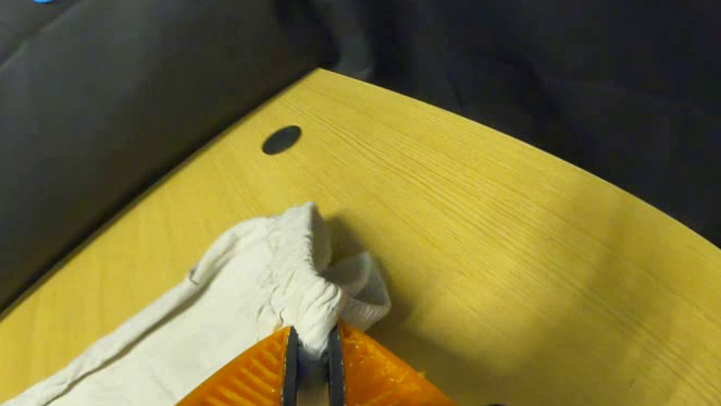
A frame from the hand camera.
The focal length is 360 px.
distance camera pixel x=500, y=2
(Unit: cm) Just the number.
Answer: 40.8
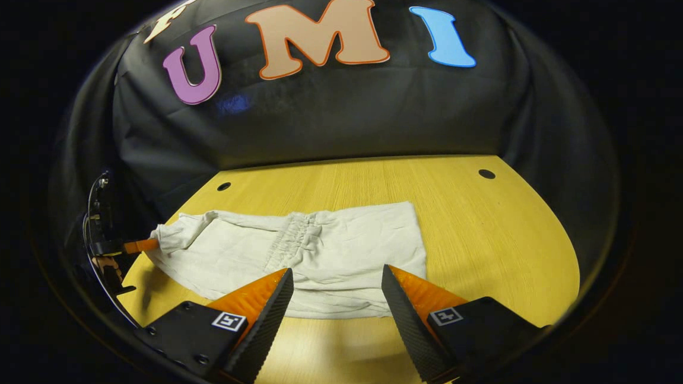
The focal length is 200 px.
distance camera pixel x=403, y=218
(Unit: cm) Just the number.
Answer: 32.5
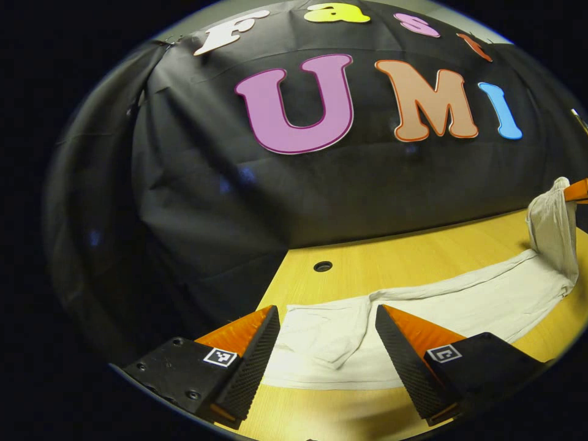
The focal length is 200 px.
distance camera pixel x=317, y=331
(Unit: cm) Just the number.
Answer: 28.2
